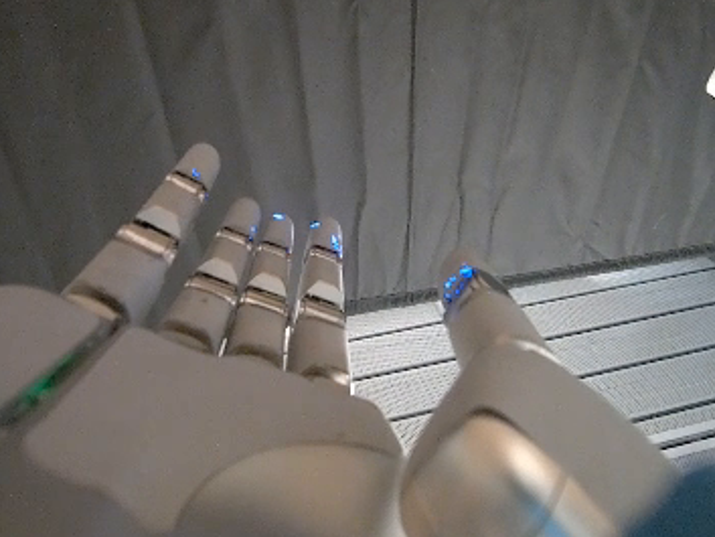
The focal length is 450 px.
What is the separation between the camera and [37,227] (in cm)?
65.4

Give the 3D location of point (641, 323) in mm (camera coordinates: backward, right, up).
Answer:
(-1973, 1158, -204)

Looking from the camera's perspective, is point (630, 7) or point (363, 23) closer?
point (363, 23)

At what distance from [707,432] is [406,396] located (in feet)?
3.200

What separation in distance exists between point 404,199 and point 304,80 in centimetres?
25.5

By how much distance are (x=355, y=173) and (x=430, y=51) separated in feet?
0.666

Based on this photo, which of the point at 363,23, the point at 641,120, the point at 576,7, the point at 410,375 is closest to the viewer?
the point at 363,23

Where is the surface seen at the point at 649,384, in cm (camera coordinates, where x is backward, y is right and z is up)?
(-174.2, 104.6, -38.2)

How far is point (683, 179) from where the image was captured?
0.921 m

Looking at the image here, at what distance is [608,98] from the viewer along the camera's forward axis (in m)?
0.793

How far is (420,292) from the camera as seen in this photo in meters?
0.902

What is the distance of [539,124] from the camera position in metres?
0.787

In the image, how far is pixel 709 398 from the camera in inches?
66.87

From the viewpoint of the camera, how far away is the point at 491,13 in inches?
26.59

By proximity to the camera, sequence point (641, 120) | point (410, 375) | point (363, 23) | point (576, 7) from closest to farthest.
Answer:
point (363, 23) → point (576, 7) → point (641, 120) → point (410, 375)

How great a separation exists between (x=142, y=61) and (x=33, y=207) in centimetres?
26.6

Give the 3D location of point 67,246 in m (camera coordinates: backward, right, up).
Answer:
(-0.680, -0.457, 0.033)

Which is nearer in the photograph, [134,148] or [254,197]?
[134,148]

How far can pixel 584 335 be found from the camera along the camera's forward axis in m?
1.916

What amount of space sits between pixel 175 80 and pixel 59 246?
0.308m

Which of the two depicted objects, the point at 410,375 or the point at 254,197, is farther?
the point at 410,375

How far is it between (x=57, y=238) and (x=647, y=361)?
77.56 inches

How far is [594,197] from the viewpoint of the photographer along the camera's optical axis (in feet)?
2.925
